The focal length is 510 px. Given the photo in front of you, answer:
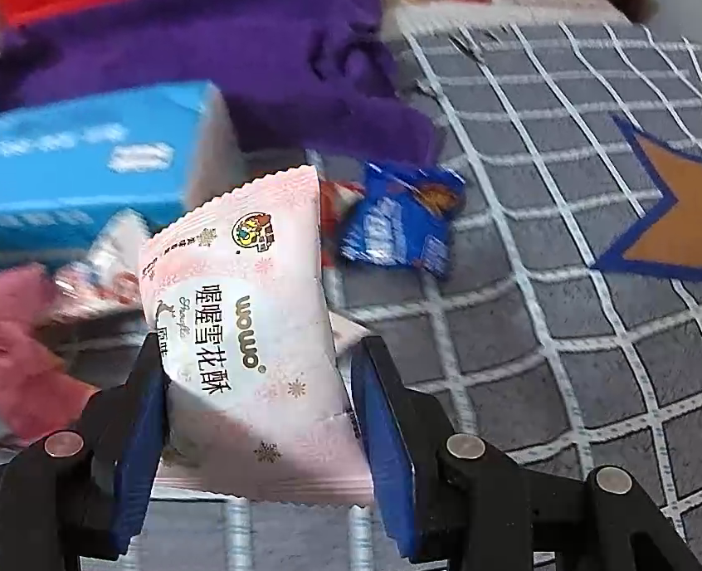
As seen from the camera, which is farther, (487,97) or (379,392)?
(487,97)

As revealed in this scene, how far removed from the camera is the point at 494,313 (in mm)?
213

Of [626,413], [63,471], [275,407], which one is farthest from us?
[626,413]

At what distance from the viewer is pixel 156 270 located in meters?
0.107

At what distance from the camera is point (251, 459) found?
0.095 meters

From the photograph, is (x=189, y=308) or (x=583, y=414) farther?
(x=583, y=414)

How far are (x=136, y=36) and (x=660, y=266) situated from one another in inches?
17.23

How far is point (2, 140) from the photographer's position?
0.718 ft

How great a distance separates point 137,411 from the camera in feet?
0.268

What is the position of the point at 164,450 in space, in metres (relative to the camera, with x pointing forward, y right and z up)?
(0.097, -0.037, -0.035)

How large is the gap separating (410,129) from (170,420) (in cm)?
20.8

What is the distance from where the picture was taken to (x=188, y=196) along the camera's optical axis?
0.643ft

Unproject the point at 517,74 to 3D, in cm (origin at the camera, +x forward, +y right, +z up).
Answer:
(31.1, 11.7, 13.7)

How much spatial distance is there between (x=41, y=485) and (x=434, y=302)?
7.10 inches

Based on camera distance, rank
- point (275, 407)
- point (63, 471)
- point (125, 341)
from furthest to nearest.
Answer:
point (125, 341) → point (275, 407) → point (63, 471)

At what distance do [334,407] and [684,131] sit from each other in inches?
12.25

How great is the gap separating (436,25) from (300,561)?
372mm

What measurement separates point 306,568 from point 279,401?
0.100 m

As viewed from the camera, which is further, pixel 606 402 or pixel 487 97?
pixel 487 97

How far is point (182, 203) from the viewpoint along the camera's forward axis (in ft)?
0.639

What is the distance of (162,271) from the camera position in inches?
4.18

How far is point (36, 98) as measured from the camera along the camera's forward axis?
0.345 meters

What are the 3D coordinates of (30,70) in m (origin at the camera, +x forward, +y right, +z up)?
(0.368, -0.290, 0.193)
